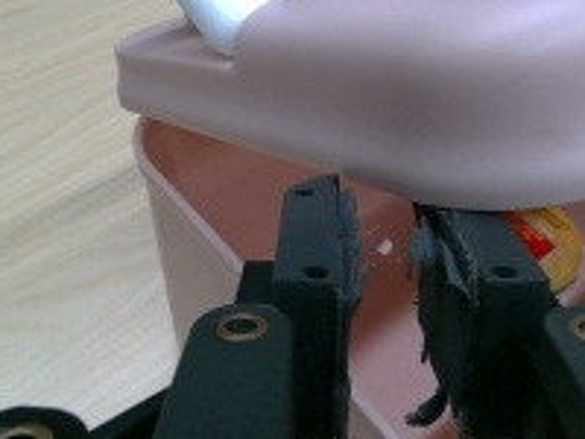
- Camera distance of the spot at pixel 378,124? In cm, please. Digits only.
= 9.5
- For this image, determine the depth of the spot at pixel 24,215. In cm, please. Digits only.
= 33.5
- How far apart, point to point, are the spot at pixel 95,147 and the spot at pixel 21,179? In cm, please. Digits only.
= 4.3
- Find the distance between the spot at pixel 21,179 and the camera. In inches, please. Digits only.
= 13.8
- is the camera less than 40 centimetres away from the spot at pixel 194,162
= yes
